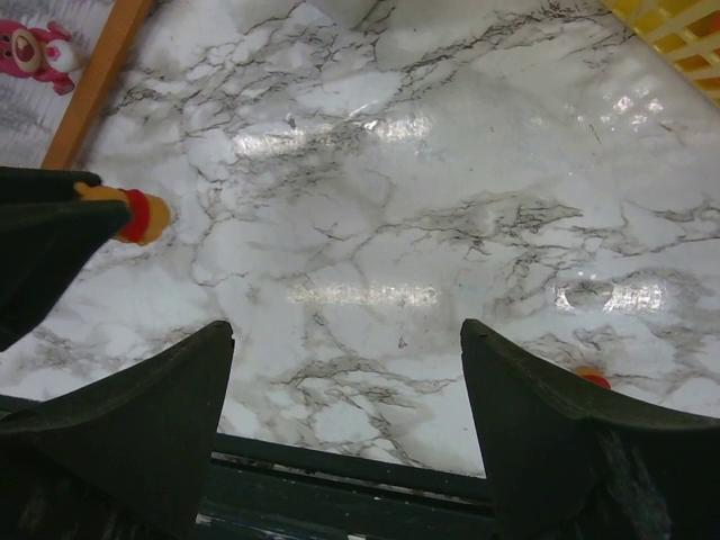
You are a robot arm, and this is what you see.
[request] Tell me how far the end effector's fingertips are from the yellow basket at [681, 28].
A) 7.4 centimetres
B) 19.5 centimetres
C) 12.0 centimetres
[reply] B)
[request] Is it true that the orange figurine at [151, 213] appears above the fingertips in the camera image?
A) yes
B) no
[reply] A)
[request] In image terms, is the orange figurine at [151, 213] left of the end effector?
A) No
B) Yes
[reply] B)
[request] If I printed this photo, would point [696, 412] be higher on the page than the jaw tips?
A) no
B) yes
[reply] A)
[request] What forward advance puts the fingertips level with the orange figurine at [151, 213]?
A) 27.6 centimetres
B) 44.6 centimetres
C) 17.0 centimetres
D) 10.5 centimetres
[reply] D)
